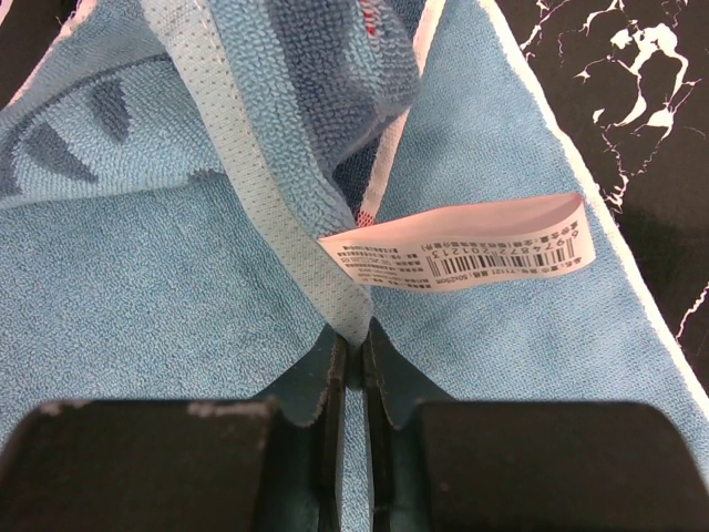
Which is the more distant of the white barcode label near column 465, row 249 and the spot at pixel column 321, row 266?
the spot at pixel column 321, row 266

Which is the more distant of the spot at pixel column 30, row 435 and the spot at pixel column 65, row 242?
the spot at pixel column 65, row 242

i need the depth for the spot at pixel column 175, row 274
16.0 cm

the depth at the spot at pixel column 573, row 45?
16.4 cm

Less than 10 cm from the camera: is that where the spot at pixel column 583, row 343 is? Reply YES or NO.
NO

